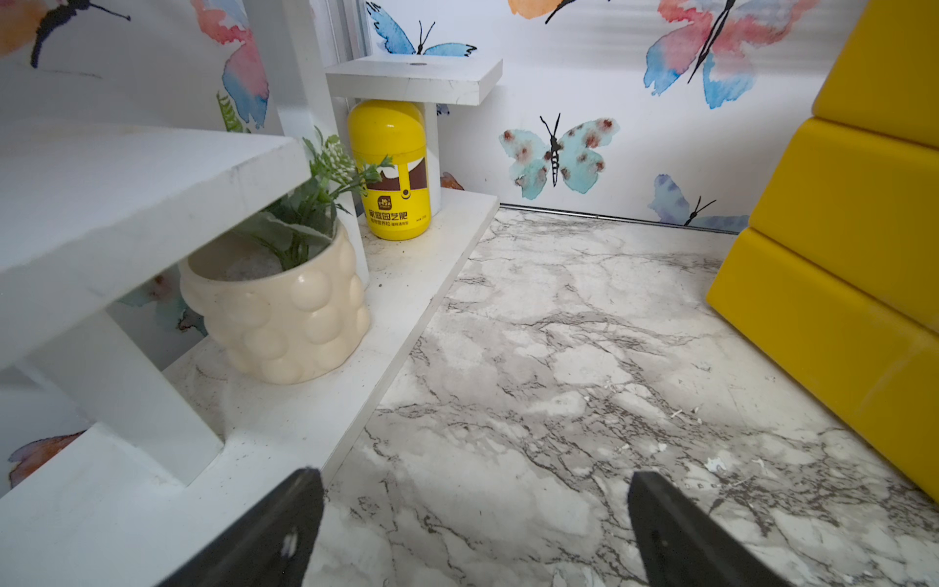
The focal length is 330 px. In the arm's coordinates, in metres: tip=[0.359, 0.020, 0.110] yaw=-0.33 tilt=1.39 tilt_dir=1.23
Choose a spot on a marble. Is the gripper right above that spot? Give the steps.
Marble: pixel (575, 373)
Spot straight below the gripper: below the image
Offset right in the image ~ 0.080 m
Offset up in the image ~ 0.124 m
Image right, in the arm's axes = (cos(yaw), sin(yaw)) = (cos(-0.33), sin(-0.33)) = (0.946, -0.324)
Image up, in the arm's axes = (-sin(yaw), cos(yaw)) = (0.324, 0.946)
Move = offset right * image right + offset up * image up = 0.080 * (0.946, -0.324) + 0.124 * (0.324, 0.946) = (0.116, 0.091) m
New position = tip + move = (0.359, 0.020) + (0.116, 0.091) = (0.475, 0.111) m
Length of the move = sqrt(0.116**2 + 0.091**2) = 0.147 m
Lined up (within 0.02 m)? 0.147 >= 0.02, so no
